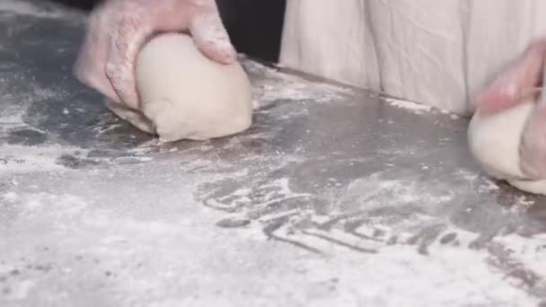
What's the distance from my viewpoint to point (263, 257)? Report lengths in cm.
About 100.7 centimetres
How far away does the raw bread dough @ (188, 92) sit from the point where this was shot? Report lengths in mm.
About 1186 millimetres
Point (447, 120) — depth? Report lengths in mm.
About 1278 millimetres
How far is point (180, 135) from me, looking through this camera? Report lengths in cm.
About 121.2 centimetres
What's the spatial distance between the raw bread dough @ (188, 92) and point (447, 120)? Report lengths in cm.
About 27.8 centimetres
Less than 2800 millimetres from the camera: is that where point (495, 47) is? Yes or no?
Yes
